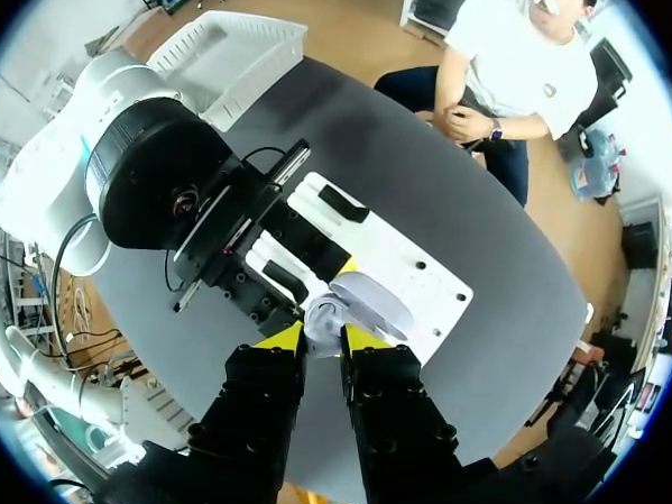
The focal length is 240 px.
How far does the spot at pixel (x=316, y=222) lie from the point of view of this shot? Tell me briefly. The spot at pixel (x=316, y=222) appears at a camera distance of 31.4 centimeters.
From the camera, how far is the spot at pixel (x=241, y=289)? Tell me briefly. The spot at pixel (x=241, y=289) is at a depth of 12.9 centimeters.
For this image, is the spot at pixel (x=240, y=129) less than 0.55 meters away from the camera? yes
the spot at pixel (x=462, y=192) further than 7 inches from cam yes
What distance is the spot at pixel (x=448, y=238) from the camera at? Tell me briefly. The range from the camera to the spot at pixel (x=448, y=238) is 31.7 centimeters.
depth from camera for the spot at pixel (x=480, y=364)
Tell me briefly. Relative to the camera, the spot at pixel (x=480, y=364) sits at a depth of 30.5 centimeters.
